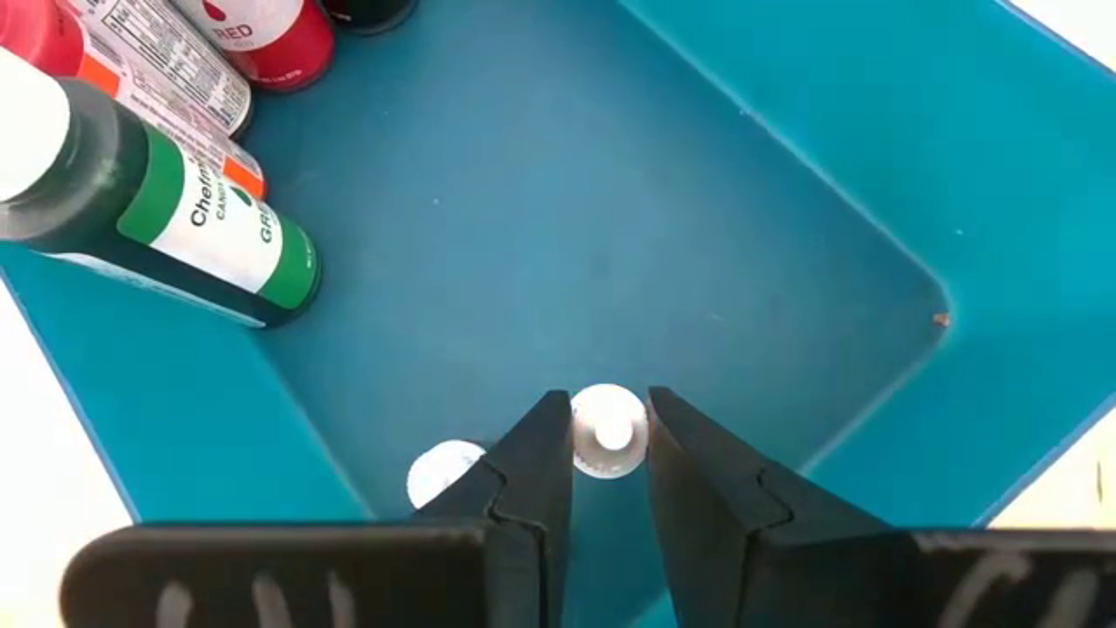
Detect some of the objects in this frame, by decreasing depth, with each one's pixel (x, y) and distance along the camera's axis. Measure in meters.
red food coloring bottle: [278, 44]; 0.177 m
blue plastic bin: [869, 241]; 0.163 m

